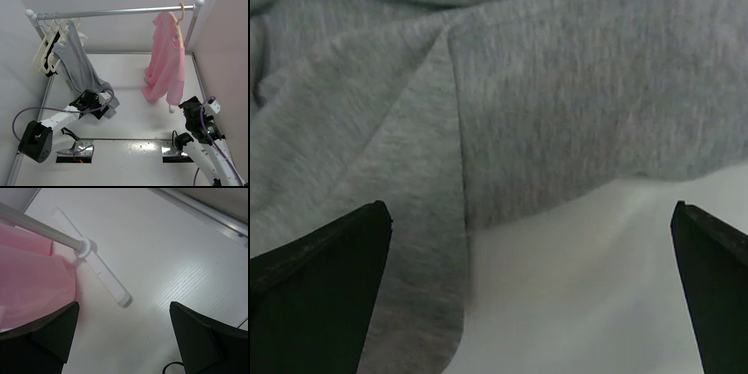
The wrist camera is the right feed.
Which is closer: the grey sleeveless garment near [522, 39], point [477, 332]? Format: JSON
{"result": "grey sleeveless garment near [522, 39]"}
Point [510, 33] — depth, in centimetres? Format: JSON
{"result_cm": 15.3}
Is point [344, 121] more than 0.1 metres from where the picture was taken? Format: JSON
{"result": true}
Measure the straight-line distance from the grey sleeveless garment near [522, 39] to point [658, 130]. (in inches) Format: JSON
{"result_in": 2.0}
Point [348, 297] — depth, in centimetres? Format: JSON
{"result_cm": 12.7}
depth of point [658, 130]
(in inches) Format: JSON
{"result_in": 6.0}
